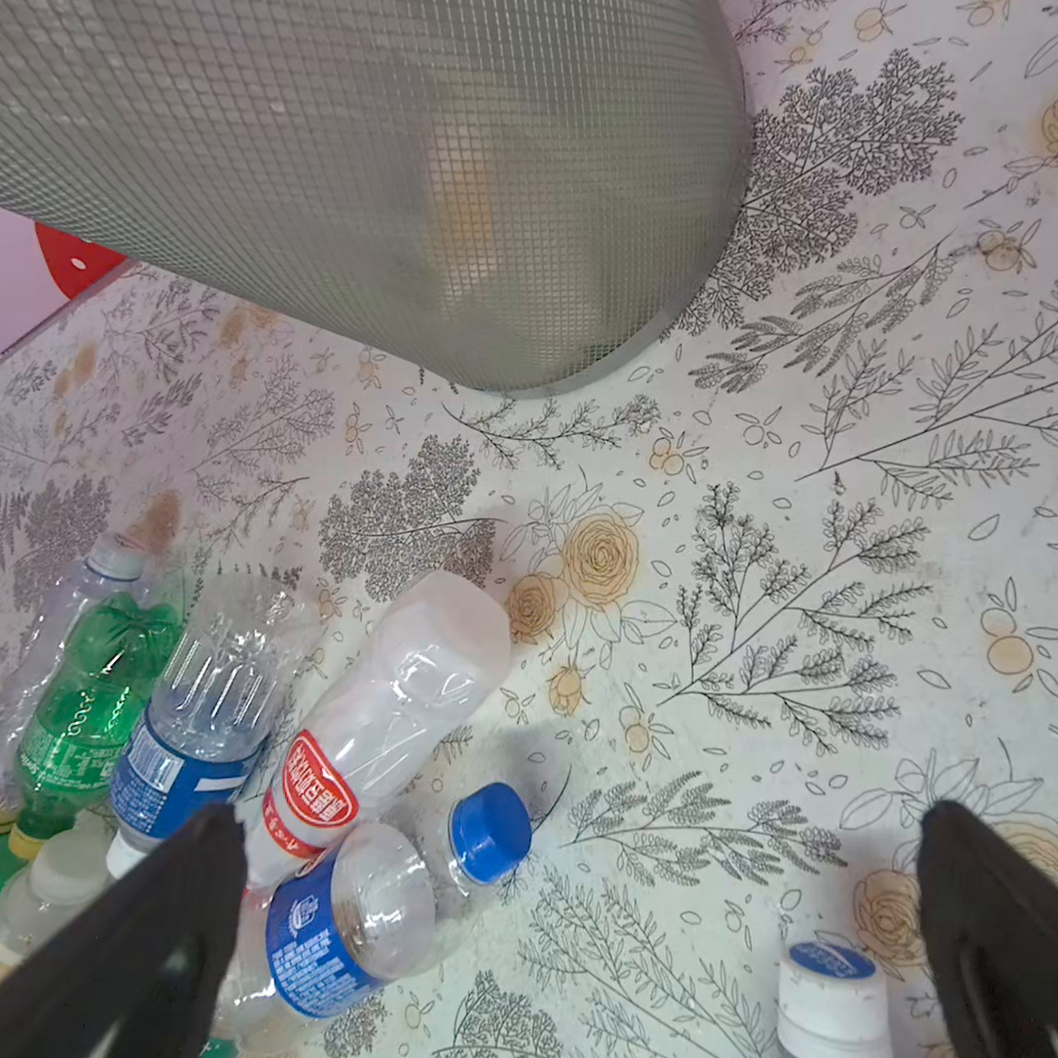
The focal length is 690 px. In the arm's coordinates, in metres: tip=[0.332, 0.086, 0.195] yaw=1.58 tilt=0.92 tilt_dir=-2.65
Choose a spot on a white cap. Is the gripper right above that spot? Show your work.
White cap: pixel (835, 1040)
Where the gripper would land: (843, 751)
Offset right in the picture ≈ -0.002 m
Offset up in the picture ≈ -0.068 m
Picture right, in the arm's axes = (cos(yaw), sin(yaw)) = (cos(1.58), sin(1.58)) = (-0.009, 1.000)
Picture up, in the arm's axes = (-sin(yaw), cos(yaw)) = (-1.000, -0.009)
Move = offset right * picture right + offset up * picture up = -0.002 * (-0.009, 1.000) + (-0.068) * (-1.000, -0.009) = (0.068, -0.001) m
New position = tip + move = (0.332, 0.086) + (0.068, -0.001) = (0.400, 0.085) m
Length of the move = sqrt(0.068^2 + (-0.001)^2) = 0.068 m
Lined up (within 0.02 m)? 0.068 >= 0.02, so no
